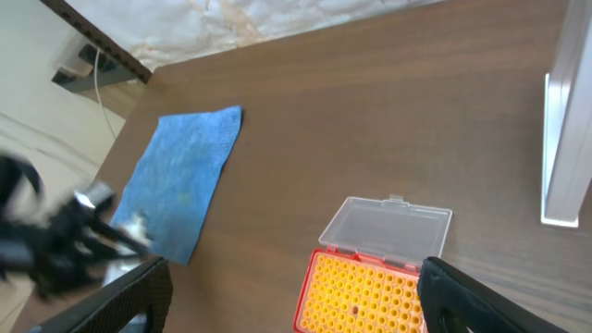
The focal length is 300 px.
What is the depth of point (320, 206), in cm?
41.5
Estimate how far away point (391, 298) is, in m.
0.269
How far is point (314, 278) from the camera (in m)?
0.312
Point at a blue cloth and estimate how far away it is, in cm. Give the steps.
Location: (171, 185)
Endpoints: (152, 237), (202, 113)
Span in pixels = √((202 - 152)² + (237 - 113)²) = 134 px
True span ≈ 27.7 cm
Depth = focal length · true span / span in pixels = 300 · 27.7 / 134 = 62.0 cm
